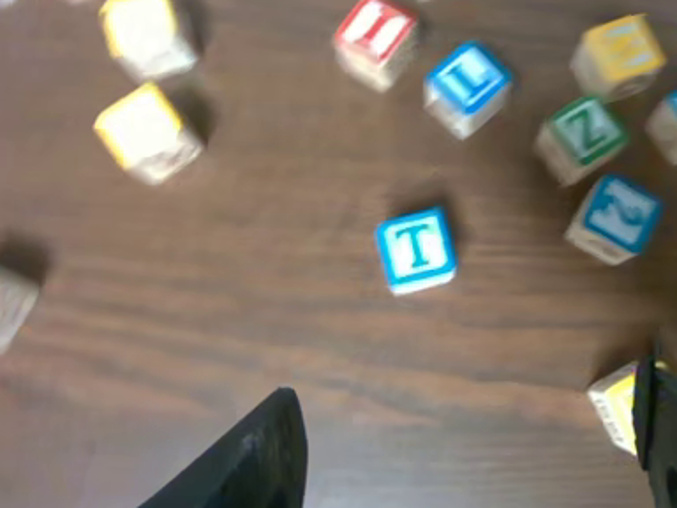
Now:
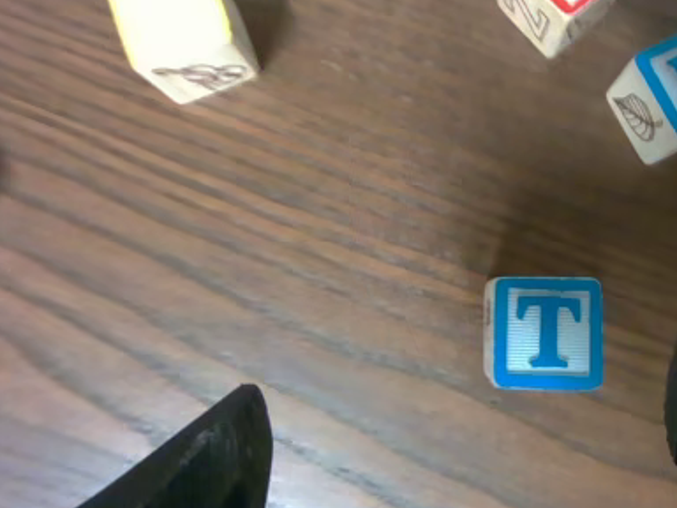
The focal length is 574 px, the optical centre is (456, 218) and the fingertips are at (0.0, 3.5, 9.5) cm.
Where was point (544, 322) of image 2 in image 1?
[412, 241]
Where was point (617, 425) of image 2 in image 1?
[488, 303]
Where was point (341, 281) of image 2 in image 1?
[290, 264]
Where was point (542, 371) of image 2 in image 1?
[418, 272]
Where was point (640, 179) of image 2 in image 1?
[465, 149]
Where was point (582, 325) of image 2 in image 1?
[436, 236]
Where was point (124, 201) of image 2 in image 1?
[136, 254]
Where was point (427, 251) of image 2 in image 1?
[340, 229]
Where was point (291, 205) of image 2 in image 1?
[245, 226]
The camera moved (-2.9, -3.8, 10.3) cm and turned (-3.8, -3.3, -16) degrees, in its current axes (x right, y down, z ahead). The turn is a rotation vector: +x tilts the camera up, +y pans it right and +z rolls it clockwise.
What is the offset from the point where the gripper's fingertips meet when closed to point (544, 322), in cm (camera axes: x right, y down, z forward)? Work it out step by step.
In image 1: (412, 241)
Lens distortion: small
Without the rotation = (412, 241) rotated by (3.8, 3.3, 16) degrees = (445, 195)
Shift in y = 195 - 322 = -127 px
Pixels from centre = 195 - 218 = -23 px
Depth = (focal length * move down - pixels from centre * move ahead) / shift = (574 * (-3.8) - (-23) * 10.3) / (-127) = (-2181.2 - (-236.9)) / (-127) = -1944.3 / (-127) = 15.3 cm
Right of the camera = (x - centre x) * depth / focal length = (544 - 456) * 15.3 / 574 = 2.3 cm
Down from the camera = (y - centre y) * depth / focal length = (322 - 218) * 15.3 / 574 = 2.8 cm
From the fingertips = (right, down, depth) - fingertips = (2.3, 2.8, 15.3) - (0.0, 3.5, 9.5) = (2.3, -0.7, 5.8) cm
Between the fingers? no
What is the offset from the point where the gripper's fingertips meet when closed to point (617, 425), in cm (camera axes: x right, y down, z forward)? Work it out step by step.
In image 1: (488, 303)
Lens distortion: small
Without the rotation = (488, 303) rotated by (3.8, 3.3, 16) degrees = (501, 275)
Shift in y = 275 - 425 = -150 px
Pixels from centre = 275 - 218 = 57 px
Depth = (focal length * move down - pixels from centre * move ahead) / shift = (574 * (-3.8) - 57 * 10.3) / (-150) = (-2181.2 - 587.1) / (-150) = -2768.3 / (-150) = 18.5 cm
Right of the camera = (x - centre x) * depth / focal length = (617 - 456) * 18.5 / 574 = 5.2 cm
Down from the camera = (y - centre y) * depth / focal length = (425 - 218) * 18.5 / 574 = 6.7 cm
From the fingertips = (right, down, depth) - fingertips = (5.2, 6.7, 18.5) - (0.0, 3.5, 9.5) = (5.2, 3.2, 9.0) cm
Between the fingers? no
